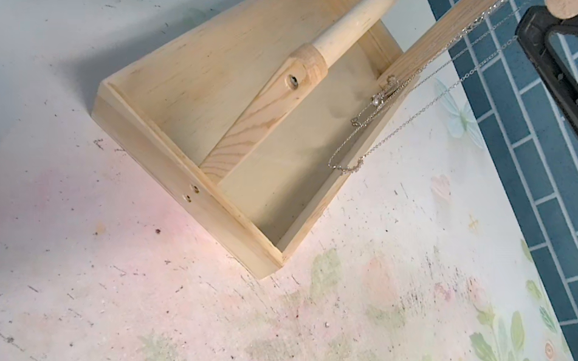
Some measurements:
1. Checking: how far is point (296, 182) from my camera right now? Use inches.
approx. 14.5 in
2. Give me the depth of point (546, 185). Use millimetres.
approx. 571 mm
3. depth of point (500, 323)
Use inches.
approx. 17.7 in
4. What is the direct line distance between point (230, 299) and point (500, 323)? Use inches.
approx. 13.6 in
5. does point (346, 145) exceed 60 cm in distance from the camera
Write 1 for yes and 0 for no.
0
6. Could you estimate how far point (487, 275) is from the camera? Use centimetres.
approx. 47.1 cm
